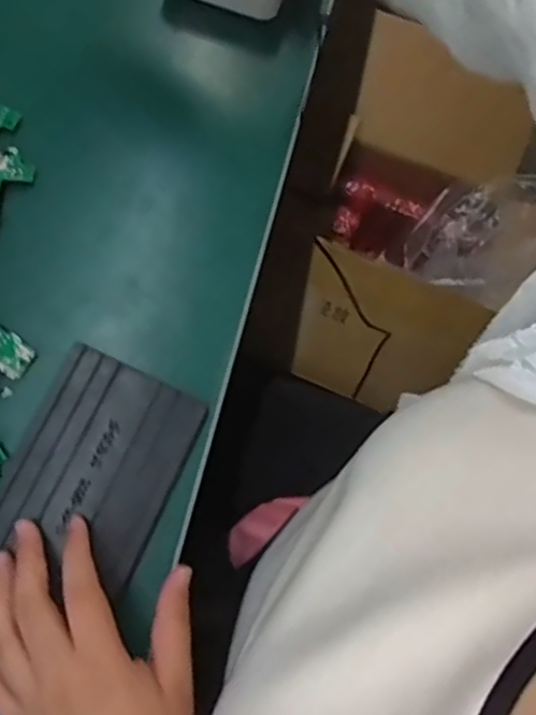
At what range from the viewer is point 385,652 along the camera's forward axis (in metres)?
0.26

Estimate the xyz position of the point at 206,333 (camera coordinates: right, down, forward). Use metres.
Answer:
(-0.044, -0.018, 0.428)

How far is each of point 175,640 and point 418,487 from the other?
178 mm

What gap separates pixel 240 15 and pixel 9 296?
0.948 ft

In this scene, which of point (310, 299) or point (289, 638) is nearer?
point (289, 638)

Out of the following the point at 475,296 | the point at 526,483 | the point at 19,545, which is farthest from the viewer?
the point at 475,296

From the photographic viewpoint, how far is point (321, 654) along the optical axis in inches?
11.13

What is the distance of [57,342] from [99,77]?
240 millimetres

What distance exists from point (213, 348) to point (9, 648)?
0.691ft

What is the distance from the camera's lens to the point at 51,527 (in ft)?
1.25

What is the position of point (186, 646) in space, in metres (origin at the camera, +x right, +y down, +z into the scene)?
(-0.049, 0.165, 0.378)

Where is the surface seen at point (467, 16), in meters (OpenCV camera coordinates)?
(0.112, -0.190, 0.328)

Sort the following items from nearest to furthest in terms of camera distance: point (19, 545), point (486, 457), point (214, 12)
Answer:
point (486, 457) → point (19, 545) → point (214, 12)

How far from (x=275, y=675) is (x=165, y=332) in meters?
0.21

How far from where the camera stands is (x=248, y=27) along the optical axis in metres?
0.47

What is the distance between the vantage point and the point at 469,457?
0.29 metres

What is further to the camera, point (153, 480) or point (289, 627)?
point (153, 480)

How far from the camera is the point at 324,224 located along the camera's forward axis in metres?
0.80

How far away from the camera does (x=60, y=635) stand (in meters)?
0.35

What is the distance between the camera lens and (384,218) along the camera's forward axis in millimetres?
953

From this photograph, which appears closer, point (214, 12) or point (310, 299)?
point (214, 12)

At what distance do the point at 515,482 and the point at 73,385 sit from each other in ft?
0.88

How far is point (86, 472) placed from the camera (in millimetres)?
394
